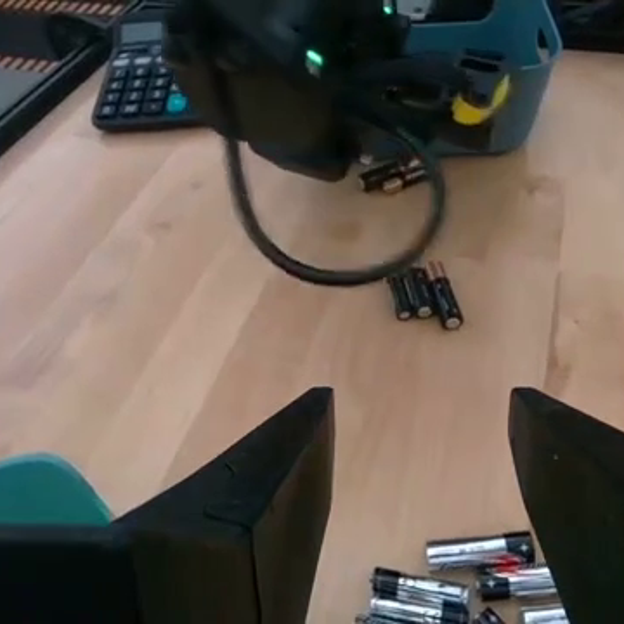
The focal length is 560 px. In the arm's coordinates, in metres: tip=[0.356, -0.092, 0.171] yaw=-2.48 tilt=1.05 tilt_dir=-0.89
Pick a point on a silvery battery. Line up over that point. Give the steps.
Silvery battery: at (422, 590)
Where the gripper would land: (414, 622)
Offset right in the picture ≈ 0.004 m
Offset up in the picture ≈ 0.011 m
Picture right, in the arm's axes = (cos(yaw), sin(yaw)) = (cos(-2.48), sin(-2.48)) = (-0.789, -0.614)
Picture up, in the arm's axes = (-sin(yaw), cos(yaw)) = (0.614, -0.789)
Move = offset right × picture right + offset up × picture up = 0.004 × (-0.789, -0.614) + 0.011 × (0.614, -0.789) = (0.004, -0.011) m
Goal = tip + move = (0.356, -0.092) + (0.004, -0.011) = (0.360, -0.103) m
Length of the move = √(0.004² + (-0.011)²) = 0.012 m
Lined up to begin with (within 0.02 m)? 0.012 < 0.02, so yes
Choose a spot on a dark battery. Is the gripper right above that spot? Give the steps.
Dark battery: at (444, 302)
Where the gripper would land: (414, 622)
Offset right in the picture ≈ 0.026 m
Offset up in the picture ≈ 0.175 m
Picture right, in the arm's axes = (cos(yaw), sin(yaw)) = (cos(-2.48), sin(-2.48)) = (-0.789, -0.614)
Picture up, in the arm's axes = (-sin(yaw), cos(yaw)) = (0.614, -0.789)
Move = offset right × picture right + offset up × picture up = 0.026 × (-0.789, -0.614) + 0.175 × (0.614, -0.789) = (0.087, -0.154) m
Goal = tip + move = (0.356, -0.092) + (0.087, -0.154) = (0.443, -0.246) m
Length of the move = √(0.087² + (-0.154)²) = 0.177 m
Lined up (within 0.02 m)? 0.177 ≥ 0.02, so no
